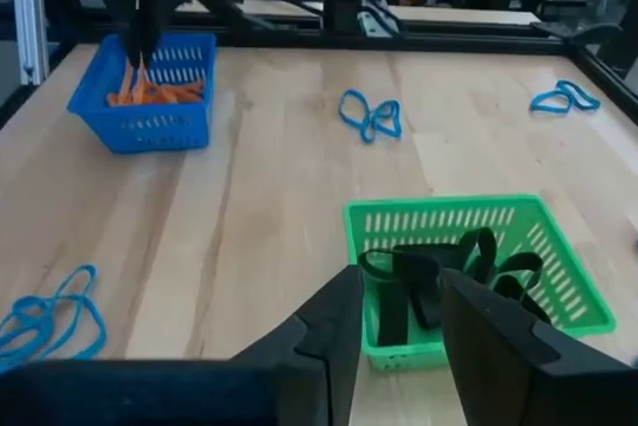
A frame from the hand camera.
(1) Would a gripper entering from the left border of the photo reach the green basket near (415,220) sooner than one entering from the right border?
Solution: no
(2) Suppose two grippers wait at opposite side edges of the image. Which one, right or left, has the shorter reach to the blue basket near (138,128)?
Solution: left
